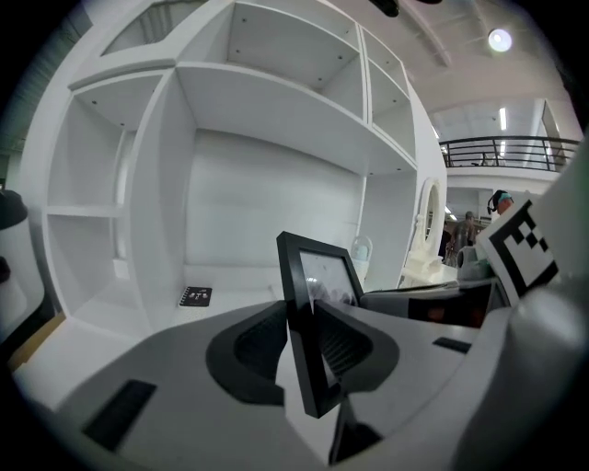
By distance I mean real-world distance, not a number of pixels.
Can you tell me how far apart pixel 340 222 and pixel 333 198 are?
109 mm

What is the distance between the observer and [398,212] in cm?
44.6

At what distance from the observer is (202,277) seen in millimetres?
375

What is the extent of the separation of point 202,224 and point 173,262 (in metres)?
0.146

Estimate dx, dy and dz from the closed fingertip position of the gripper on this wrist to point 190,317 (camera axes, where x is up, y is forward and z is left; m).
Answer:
(-0.143, 0.146, 0.262)

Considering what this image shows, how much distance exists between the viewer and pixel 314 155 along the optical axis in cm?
45.9

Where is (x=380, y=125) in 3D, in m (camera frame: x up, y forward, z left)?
(0.494, 0.469, -0.371)

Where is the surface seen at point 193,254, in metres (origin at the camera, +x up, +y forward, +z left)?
(-0.059, 0.383, 0.330)

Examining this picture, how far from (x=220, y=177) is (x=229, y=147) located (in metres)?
0.098

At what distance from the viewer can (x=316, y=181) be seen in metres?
0.509

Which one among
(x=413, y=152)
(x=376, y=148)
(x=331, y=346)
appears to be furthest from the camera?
(x=413, y=152)

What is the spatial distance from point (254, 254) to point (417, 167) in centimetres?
65.3

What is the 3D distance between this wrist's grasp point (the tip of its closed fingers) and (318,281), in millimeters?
22

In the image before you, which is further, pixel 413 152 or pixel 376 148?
pixel 413 152

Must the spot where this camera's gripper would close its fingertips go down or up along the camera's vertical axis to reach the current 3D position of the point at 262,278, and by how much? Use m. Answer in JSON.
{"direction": "down", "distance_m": 0.092}

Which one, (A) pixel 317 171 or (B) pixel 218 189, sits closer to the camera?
(B) pixel 218 189

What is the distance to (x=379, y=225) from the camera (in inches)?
20.59

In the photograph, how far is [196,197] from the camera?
359mm

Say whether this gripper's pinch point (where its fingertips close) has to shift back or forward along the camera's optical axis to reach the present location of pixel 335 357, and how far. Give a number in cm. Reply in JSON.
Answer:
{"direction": "back", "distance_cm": 3.9}

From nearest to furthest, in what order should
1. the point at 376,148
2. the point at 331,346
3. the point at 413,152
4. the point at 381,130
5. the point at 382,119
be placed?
the point at 331,346, the point at 381,130, the point at 376,148, the point at 413,152, the point at 382,119

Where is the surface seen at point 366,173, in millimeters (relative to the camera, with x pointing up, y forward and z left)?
(271, 536, -300)

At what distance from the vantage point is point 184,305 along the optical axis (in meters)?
0.276

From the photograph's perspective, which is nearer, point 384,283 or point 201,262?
point 201,262

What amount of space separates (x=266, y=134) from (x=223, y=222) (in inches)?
11.69

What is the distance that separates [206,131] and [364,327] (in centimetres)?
54.8

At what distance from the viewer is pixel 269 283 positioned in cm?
46.9

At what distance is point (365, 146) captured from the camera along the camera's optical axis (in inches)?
13.18
